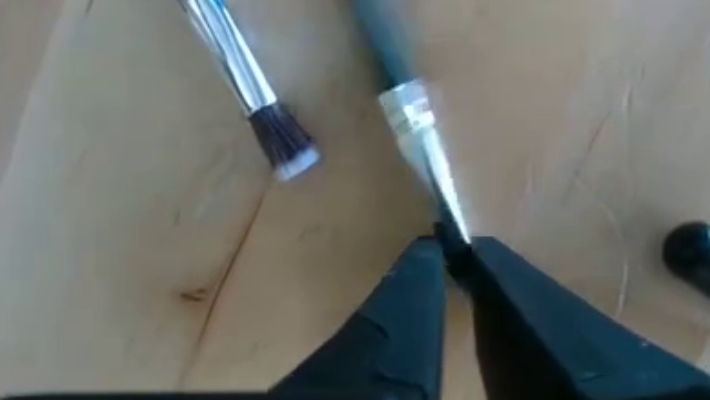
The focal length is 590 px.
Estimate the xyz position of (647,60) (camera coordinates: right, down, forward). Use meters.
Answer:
(0.050, -0.024, 0.096)

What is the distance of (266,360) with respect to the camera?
0.365 ft

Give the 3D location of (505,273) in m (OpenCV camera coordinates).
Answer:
(0.022, 0.011, 0.087)

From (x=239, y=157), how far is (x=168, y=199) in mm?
15

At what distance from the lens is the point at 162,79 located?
10.4 cm

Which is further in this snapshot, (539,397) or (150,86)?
(150,86)

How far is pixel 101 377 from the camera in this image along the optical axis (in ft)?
0.375

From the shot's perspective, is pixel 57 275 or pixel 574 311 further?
pixel 57 275

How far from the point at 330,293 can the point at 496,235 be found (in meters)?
0.031

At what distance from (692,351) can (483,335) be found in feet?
0.139

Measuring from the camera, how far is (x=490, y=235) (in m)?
0.103

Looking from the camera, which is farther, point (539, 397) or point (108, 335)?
point (108, 335)

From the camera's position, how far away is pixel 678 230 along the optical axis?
98 mm

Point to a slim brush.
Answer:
[377, 46]

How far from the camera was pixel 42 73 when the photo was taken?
0.105 metres

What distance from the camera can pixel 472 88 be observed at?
9.9 cm

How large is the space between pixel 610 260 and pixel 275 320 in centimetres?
6.1

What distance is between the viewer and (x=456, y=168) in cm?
10.2
